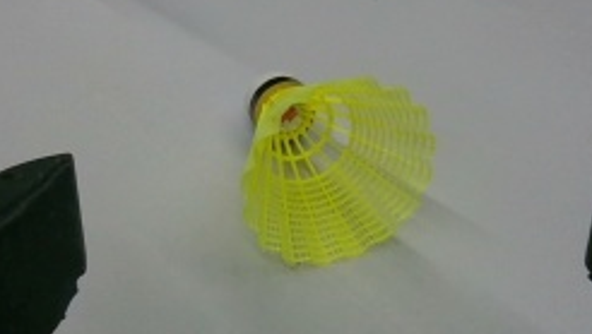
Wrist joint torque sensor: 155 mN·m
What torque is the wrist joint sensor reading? The wrist joint torque sensor reads 155 mN·m.
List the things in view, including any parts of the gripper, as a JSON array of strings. ["yellow shuttlecock", "dark gripper fingers"]
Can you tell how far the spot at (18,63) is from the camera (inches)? About 9.6 inches
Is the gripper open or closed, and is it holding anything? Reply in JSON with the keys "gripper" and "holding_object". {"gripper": "open", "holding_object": false}
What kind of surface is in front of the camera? A plain, pale grey-white surface
